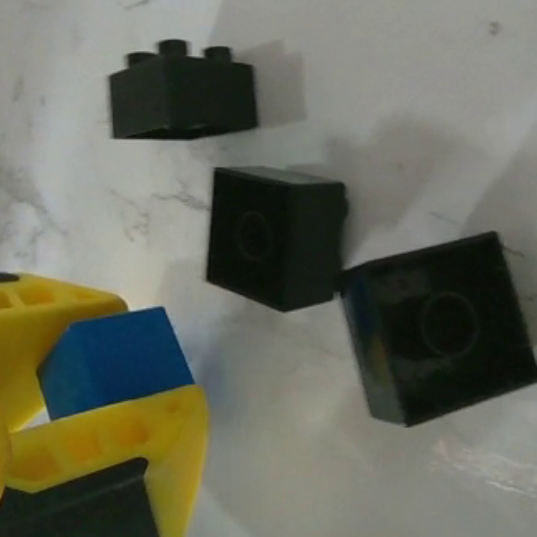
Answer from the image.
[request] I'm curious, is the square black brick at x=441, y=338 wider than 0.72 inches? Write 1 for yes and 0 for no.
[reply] 1
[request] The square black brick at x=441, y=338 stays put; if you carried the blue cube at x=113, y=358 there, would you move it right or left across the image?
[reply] right
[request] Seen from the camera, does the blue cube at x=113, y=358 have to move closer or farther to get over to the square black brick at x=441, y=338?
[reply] closer
